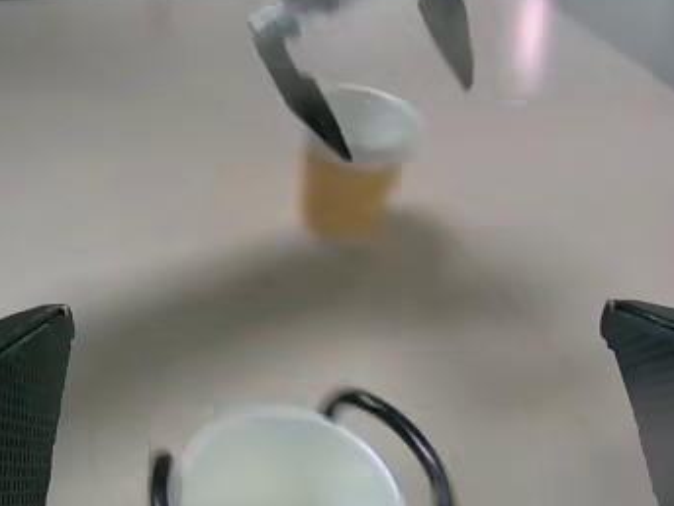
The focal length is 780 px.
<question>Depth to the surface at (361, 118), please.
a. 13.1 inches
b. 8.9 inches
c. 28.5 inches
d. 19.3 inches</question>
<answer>d</answer>
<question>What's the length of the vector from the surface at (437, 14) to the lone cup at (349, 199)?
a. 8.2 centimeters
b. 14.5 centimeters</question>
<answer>b</answer>
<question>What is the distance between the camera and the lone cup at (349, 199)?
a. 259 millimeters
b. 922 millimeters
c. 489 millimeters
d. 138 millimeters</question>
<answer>c</answer>
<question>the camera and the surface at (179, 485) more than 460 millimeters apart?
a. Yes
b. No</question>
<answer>b</answer>
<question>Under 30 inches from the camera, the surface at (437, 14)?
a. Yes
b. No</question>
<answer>a</answer>
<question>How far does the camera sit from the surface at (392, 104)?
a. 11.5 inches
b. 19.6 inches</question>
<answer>b</answer>
